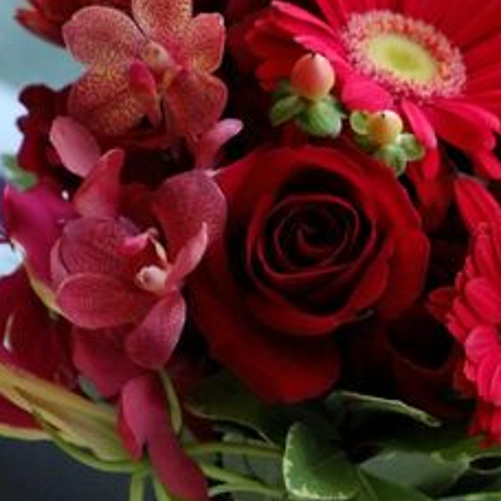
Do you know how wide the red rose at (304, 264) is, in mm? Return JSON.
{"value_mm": 66}
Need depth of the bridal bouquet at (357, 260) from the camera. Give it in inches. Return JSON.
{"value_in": 32.3}
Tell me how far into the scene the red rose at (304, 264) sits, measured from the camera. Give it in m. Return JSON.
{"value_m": 0.831}
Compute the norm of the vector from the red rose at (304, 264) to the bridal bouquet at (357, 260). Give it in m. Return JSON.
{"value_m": 0.017}
